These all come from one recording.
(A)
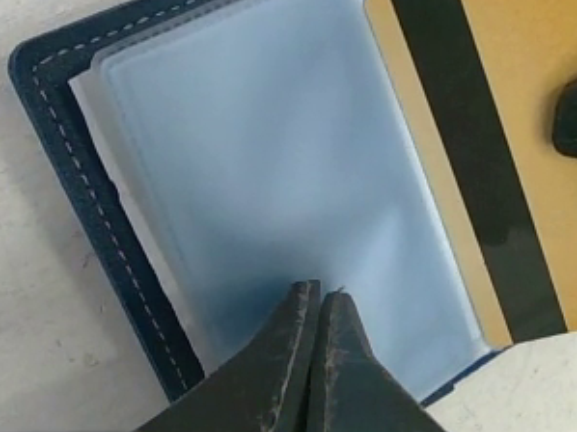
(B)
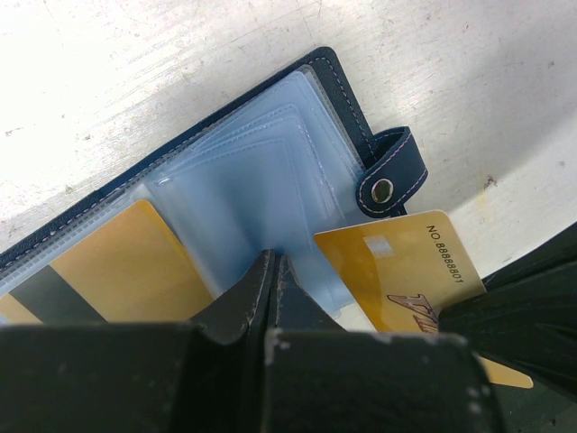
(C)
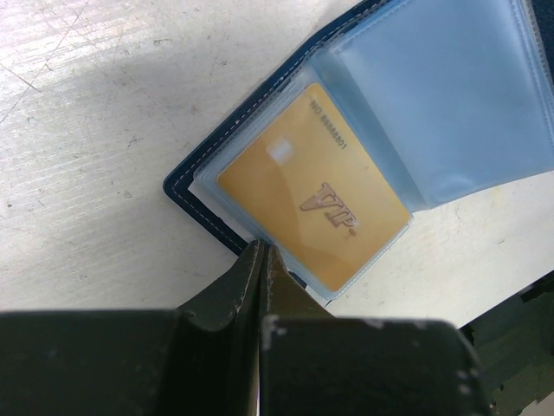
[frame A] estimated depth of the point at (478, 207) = 15 centimetres
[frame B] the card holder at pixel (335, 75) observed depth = 14 centimetres
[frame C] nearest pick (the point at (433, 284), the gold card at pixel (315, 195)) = The gold card at pixel (315, 195)
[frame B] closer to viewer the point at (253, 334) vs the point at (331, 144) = The point at (253, 334)
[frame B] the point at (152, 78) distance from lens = 12 centimetres
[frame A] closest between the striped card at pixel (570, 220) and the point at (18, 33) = The point at (18, 33)
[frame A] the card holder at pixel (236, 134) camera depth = 14 centimetres
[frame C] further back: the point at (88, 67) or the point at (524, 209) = The point at (524, 209)
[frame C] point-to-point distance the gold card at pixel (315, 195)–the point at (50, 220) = 10 centimetres
